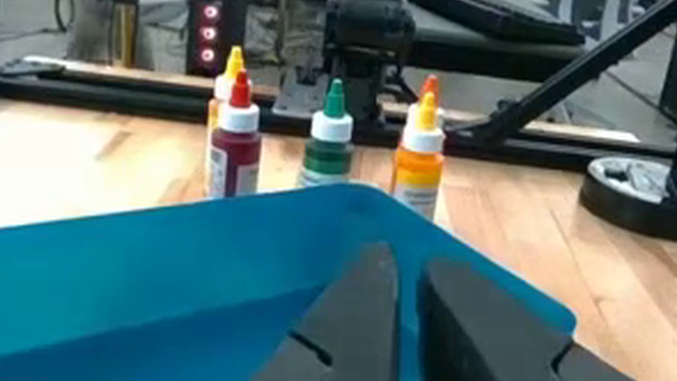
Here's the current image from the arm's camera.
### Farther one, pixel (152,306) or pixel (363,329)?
pixel (152,306)

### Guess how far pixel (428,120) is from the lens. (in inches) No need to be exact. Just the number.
20

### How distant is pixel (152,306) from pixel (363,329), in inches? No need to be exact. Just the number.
15

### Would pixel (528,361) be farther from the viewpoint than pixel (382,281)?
No

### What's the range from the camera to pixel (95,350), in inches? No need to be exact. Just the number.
16

